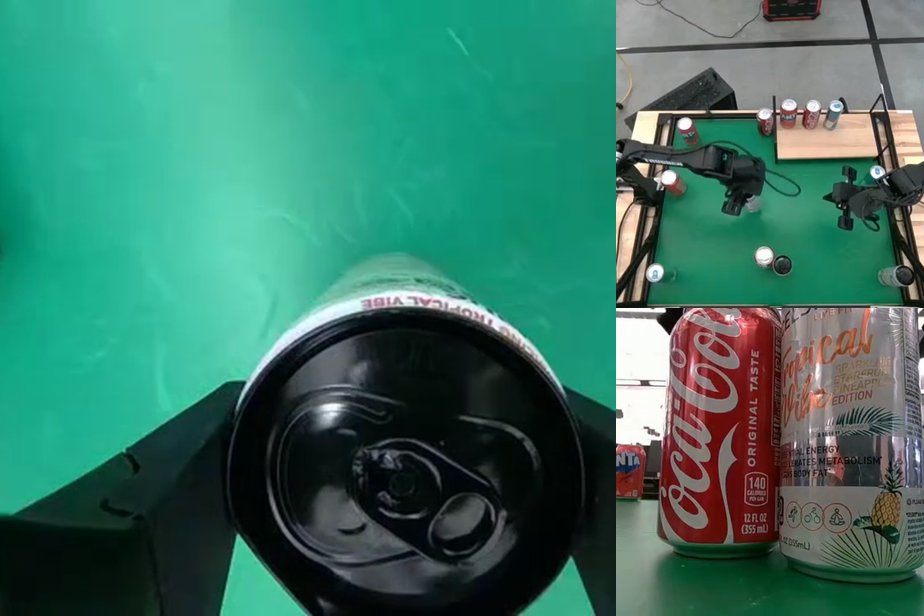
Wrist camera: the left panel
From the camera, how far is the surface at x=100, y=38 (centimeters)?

That's 28.2 cm.

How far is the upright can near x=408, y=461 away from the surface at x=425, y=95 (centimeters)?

Roughly 23.6 cm.

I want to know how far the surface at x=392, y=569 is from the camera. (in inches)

3.3 in.

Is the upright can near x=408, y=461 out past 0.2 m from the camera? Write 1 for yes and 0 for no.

0

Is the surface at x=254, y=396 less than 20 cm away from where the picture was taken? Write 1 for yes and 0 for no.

1

